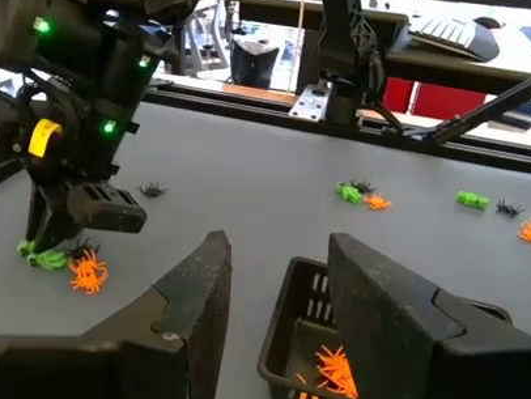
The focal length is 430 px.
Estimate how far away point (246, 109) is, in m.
0.721
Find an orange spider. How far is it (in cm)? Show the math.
Position in the image: (88, 268)
Edge pixels: (72, 284), (104, 263)
Apparent size = √((104 - 72)² + (284 - 263)²) = 38 px
Real size ≈ 3.2 cm
Distance from the camera = focal length × real size / apparent size = 430 × 3.2 / 38 = 36.2 cm
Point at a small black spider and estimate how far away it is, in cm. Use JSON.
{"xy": [152, 190], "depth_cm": 50.1}
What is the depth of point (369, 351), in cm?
7.7
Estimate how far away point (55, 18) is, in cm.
28.0
